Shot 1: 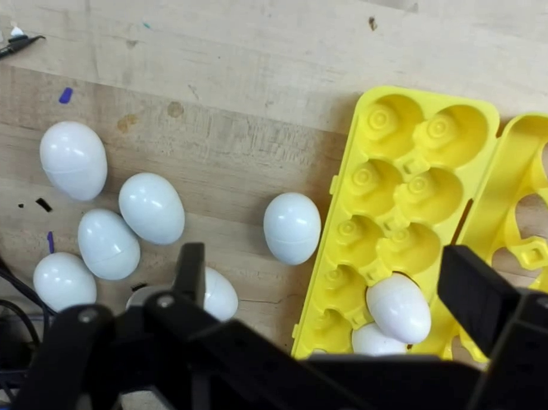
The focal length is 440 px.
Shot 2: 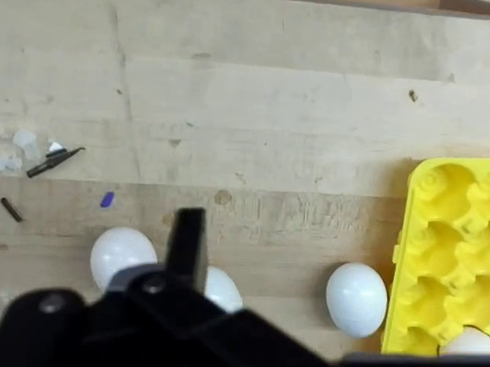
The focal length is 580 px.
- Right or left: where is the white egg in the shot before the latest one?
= left
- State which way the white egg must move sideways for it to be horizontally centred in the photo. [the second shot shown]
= left
